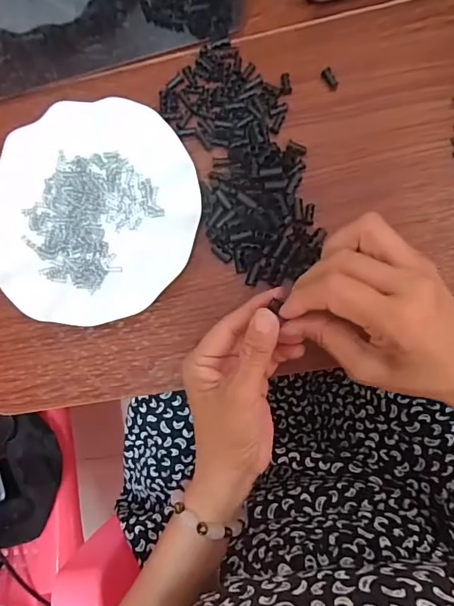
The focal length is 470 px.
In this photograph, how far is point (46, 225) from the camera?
1.330 feet

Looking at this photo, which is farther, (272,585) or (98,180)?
(98,180)

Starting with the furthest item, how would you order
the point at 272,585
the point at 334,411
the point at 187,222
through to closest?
the point at 334,411 > the point at 187,222 > the point at 272,585

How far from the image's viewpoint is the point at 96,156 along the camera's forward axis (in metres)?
0.410

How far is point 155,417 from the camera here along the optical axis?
471 millimetres

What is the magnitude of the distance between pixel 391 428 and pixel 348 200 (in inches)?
9.10

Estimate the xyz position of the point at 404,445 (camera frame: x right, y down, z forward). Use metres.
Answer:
(0.174, 0.141, 0.460)

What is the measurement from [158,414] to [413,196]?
1.007ft

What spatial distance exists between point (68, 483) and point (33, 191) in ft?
1.321

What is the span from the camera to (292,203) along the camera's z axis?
38.9cm

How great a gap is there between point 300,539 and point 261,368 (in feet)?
0.525

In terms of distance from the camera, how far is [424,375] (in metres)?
0.279

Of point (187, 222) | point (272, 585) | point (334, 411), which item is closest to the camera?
point (272, 585)

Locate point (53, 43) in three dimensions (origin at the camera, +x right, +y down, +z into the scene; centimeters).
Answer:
(-14.0, -20.6, 38.3)

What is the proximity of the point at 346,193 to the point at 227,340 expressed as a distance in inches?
6.65

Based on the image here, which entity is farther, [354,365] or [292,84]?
[292,84]

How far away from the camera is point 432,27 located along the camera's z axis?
40.5 centimetres

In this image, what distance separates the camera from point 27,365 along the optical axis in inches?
15.74

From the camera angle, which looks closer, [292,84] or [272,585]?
[272,585]

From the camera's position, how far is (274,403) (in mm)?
580

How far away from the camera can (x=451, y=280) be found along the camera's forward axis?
38.1 centimetres

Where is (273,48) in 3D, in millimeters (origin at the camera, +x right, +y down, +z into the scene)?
(38, -212, 413)

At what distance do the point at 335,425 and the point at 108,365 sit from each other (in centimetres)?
26.5
